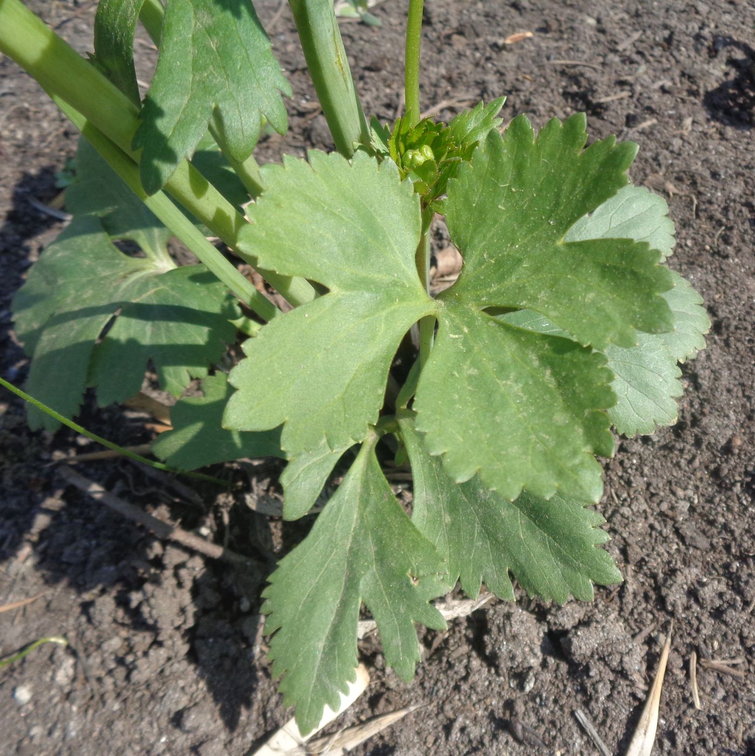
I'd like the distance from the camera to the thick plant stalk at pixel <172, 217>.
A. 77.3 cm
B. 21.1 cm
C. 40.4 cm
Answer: B
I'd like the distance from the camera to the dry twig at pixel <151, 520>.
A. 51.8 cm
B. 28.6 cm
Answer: B
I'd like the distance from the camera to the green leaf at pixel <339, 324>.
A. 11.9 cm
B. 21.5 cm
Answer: B
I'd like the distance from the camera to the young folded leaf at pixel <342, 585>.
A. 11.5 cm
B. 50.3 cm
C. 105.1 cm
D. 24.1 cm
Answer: D
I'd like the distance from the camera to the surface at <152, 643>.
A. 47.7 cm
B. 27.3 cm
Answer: B
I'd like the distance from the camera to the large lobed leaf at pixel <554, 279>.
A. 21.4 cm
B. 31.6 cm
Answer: A
